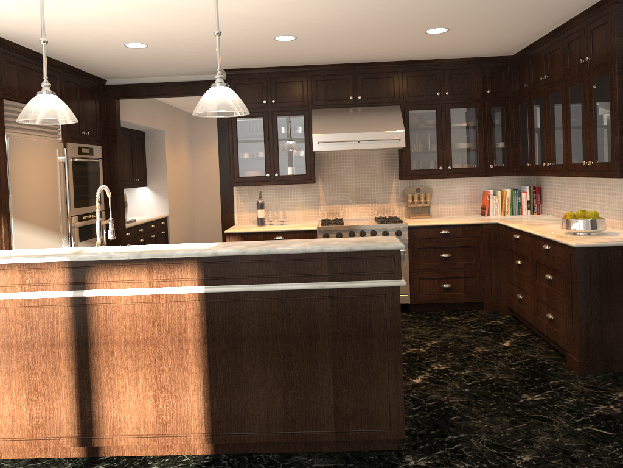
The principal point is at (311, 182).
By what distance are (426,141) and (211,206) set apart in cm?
504

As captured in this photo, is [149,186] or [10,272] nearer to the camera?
[10,272]

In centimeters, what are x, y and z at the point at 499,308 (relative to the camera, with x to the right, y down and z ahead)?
(187, 125, 537)

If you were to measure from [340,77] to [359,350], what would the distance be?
3548 millimetres

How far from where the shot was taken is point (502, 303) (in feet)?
17.4

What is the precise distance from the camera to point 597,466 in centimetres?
258

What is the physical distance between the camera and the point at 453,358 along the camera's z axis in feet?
13.5

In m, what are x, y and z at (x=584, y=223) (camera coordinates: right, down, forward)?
(2.02, 0.30, 3.97)

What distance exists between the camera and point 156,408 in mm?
2772

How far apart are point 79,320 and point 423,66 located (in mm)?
4201

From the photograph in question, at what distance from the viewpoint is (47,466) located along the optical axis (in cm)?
279

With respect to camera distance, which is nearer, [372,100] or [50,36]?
[50,36]

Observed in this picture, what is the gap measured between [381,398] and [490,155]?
11.7ft

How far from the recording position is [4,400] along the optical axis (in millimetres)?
2799

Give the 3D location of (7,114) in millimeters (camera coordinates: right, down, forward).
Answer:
(-2392, -541, 4227)

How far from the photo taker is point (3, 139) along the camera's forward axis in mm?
4124

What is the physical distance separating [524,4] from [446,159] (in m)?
2.12

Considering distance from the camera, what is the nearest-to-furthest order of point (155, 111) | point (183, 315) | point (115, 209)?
point (183, 315) → point (115, 209) → point (155, 111)

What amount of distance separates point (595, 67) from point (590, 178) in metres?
1.17

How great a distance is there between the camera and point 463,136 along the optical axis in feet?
18.6

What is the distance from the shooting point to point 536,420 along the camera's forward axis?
306 cm

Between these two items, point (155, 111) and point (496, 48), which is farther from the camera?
point (155, 111)

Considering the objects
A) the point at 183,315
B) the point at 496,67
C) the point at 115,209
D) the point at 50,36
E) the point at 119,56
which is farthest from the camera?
the point at 115,209
